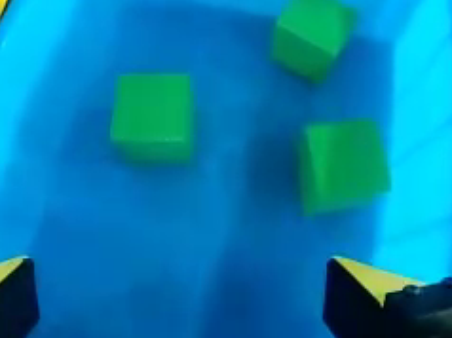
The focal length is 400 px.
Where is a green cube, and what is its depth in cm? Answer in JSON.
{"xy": [154, 109], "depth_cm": 15.4}
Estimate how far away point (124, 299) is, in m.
0.157
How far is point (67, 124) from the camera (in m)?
0.184
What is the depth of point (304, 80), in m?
0.186
